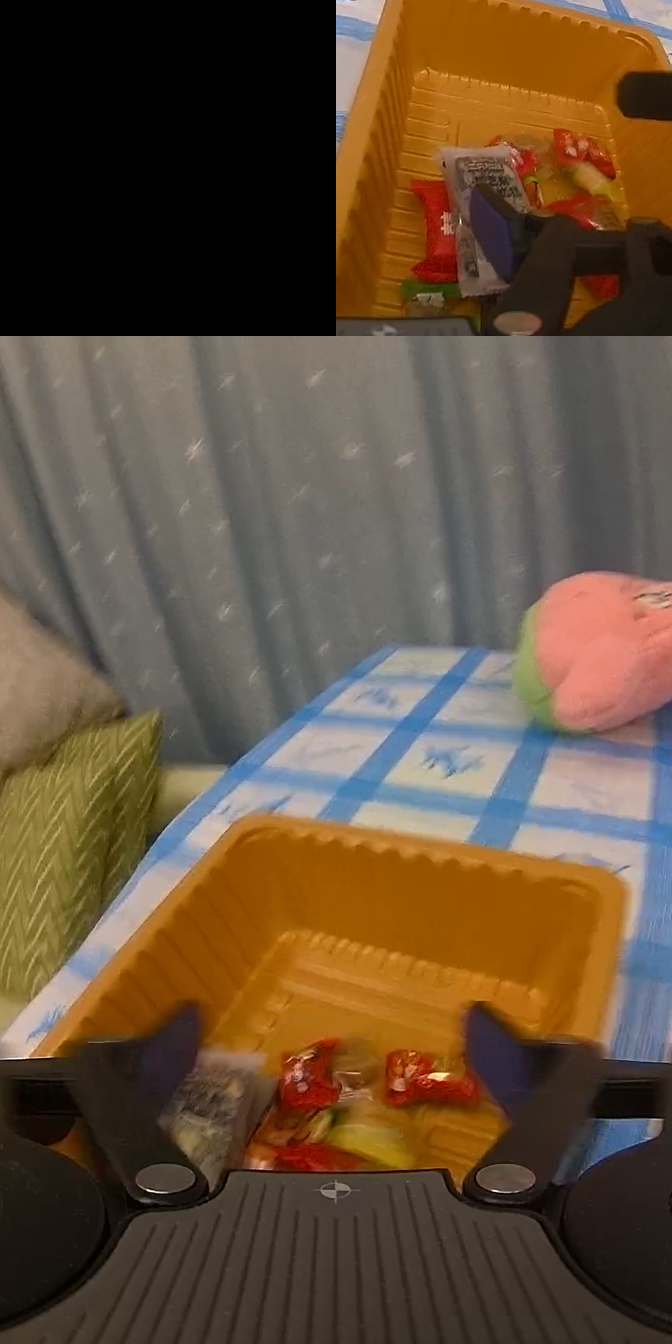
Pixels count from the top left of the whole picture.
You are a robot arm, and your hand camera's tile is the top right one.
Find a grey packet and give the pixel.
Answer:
(483, 175)

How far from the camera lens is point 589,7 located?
48.0cm

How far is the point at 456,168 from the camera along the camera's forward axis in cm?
23.7

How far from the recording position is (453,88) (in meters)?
0.34

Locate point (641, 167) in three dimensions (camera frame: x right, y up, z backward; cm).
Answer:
(9.8, -0.3, -31.6)

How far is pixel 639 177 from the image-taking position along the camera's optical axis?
1.036 ft

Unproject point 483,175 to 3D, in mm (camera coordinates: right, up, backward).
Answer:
(-10, -4, -239)

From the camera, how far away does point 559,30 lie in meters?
0.34

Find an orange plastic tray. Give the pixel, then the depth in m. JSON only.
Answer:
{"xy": [378, 83], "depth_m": 0.231}

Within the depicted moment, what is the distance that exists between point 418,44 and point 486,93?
64 millimetres

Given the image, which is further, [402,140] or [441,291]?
[402,140]

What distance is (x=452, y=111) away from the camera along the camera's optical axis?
1.071 feet

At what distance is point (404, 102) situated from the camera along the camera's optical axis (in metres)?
0.29

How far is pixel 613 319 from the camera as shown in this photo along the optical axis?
6.9 centimetres

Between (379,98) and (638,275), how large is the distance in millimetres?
178

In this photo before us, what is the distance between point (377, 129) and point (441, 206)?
54 millimetres

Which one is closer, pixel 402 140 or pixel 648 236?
pixel 648 236

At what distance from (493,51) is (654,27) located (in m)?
0.25

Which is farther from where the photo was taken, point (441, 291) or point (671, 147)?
point (671, 147)
